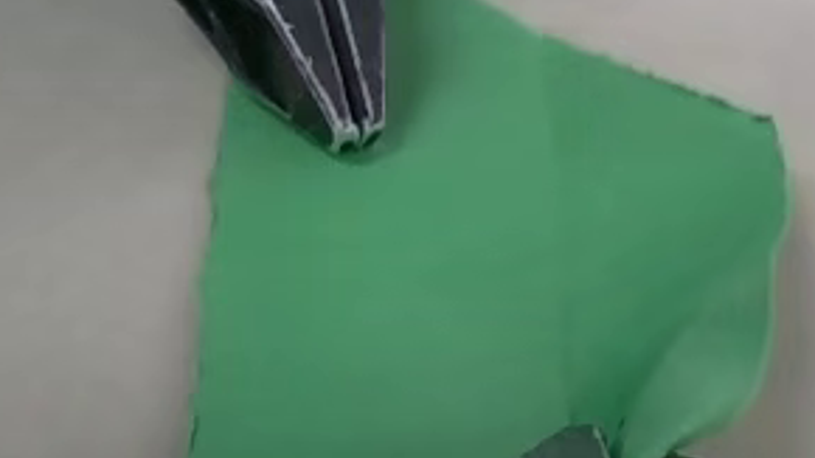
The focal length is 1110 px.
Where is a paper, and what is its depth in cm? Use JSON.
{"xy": [552, 248], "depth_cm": 12.7}
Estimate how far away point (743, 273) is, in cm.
12.2
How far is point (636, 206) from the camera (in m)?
0.130
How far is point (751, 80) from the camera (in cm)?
13.9
